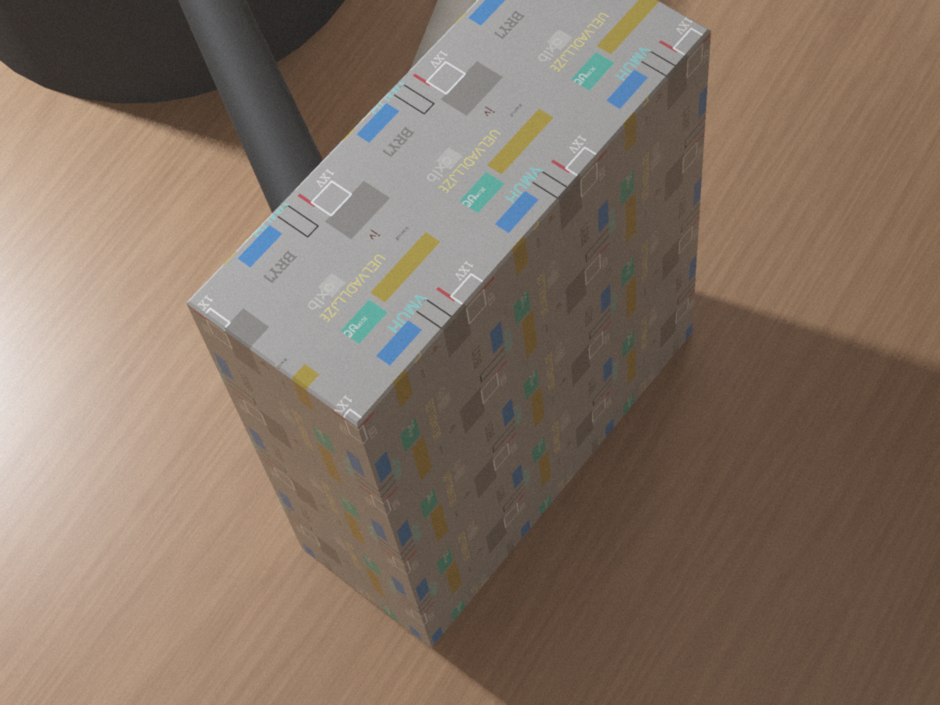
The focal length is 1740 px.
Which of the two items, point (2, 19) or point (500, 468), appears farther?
point (2, 19)

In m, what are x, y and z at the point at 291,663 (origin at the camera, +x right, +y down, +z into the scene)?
(-0.064, 0.111, 0.622)

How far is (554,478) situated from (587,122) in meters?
0.175

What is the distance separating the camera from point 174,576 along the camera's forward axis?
641mm

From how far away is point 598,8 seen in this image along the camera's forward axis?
50.9cm

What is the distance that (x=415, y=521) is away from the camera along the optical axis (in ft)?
1.743

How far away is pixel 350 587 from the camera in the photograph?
0.633 meters

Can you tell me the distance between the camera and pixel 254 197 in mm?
714

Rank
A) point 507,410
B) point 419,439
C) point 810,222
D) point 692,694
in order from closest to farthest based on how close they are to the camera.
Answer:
1. point 419,439
2. point 507,410
3. point 692,694
4. point 810,222

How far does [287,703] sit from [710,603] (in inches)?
6.06

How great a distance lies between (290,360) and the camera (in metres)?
0.464

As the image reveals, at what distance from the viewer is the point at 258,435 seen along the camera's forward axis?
54.2 cm

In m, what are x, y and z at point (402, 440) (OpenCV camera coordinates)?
(-0.019, 0.025, 0.485)

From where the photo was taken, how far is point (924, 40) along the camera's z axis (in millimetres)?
722

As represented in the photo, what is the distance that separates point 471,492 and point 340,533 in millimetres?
48

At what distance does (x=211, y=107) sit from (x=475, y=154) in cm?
27.6

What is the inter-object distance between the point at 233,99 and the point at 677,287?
0.169 metres

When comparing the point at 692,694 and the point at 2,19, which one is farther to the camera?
the point at 2,19

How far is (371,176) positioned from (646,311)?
5.91 inches

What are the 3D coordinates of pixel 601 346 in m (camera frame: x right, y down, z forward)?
(0.044, -0.002, 0.585)

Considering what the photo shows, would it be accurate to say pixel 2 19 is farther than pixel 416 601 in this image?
Yes

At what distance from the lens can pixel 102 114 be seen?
74.0 centimetres

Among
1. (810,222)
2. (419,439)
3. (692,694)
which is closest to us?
(419,439)
